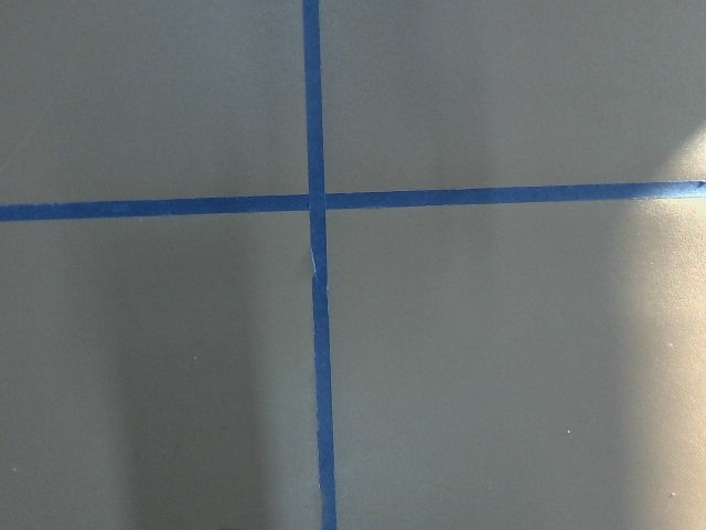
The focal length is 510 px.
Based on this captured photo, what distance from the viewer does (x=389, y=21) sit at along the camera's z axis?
13.78 inches

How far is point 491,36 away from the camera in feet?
1.165

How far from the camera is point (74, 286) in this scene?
1.150 feet

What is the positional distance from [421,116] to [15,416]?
1.148 feet

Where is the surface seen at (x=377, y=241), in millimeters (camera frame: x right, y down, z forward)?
(16, -21, 361)

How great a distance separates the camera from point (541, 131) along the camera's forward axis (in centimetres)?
36.2

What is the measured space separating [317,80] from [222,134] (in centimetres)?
7.4

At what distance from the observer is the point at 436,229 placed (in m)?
0.363

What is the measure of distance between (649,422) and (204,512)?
0.332 metres

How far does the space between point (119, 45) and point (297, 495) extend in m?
0.333

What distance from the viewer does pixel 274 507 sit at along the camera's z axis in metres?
0.370

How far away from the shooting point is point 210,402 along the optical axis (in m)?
0.362

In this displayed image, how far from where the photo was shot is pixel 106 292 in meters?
0.352

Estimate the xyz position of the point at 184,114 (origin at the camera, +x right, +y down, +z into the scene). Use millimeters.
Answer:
(-115, -106, 346)

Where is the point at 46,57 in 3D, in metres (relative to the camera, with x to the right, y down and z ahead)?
(-0.205, -0.141, 0.339)

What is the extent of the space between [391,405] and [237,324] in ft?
0.407

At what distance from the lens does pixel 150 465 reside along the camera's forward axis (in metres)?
0.363

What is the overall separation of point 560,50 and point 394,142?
13.4cm
